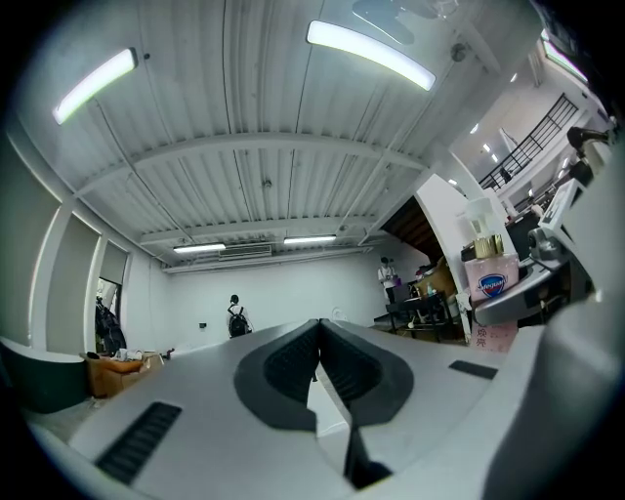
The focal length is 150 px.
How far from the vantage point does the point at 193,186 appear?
62.78 inches

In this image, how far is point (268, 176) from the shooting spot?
1844 mm

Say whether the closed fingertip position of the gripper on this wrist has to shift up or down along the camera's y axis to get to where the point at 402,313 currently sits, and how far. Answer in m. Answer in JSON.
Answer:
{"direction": "down", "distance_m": 1.352}

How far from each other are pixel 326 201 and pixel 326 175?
1.957 feet

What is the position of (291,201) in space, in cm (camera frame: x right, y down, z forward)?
(-40.9, -79.9, 241.6)

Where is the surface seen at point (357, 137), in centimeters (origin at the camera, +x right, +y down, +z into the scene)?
(52.1, -138.1, 153.3)

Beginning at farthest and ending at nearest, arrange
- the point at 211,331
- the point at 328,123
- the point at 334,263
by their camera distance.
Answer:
the point at 334,263 → the point at 211,331 → the point at 328,123

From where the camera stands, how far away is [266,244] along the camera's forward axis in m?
3.294

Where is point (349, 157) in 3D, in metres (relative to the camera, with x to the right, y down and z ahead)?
(0.459, -1.254, 1.817)

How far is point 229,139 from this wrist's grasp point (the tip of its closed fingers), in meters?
1.759

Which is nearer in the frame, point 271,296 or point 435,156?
point 435,156

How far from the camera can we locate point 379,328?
324.1 cm

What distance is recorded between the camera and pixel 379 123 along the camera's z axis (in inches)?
54.30

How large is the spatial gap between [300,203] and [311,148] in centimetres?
115.9

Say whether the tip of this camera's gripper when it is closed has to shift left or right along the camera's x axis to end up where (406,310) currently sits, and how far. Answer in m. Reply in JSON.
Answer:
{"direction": "right", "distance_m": 1.425}

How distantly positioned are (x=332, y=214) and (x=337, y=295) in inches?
86.73

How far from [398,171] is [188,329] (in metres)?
5.732

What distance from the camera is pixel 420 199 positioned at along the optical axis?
2276 mm

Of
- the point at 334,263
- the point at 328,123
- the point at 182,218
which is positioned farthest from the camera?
the point at 334,263

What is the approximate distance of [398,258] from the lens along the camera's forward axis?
4.796 metres

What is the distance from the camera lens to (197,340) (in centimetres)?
271.8

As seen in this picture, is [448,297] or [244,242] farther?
[244,242]

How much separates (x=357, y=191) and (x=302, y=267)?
2.470 meters

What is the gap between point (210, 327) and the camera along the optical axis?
2929mm

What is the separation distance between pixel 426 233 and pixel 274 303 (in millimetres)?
4153

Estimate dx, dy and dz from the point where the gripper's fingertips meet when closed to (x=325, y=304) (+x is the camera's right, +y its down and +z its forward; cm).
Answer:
(25.6, 141.3, 363.3)
